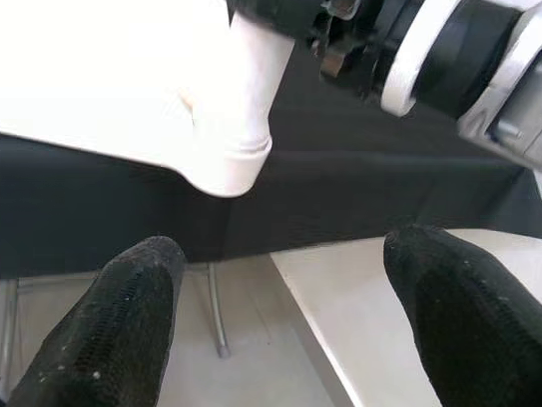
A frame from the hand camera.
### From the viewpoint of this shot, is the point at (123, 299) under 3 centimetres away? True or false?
false

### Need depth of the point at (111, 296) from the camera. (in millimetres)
69

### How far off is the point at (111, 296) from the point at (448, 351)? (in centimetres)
6

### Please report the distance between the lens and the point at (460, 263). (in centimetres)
8

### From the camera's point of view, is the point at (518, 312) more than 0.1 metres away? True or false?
false

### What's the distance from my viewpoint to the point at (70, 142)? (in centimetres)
25

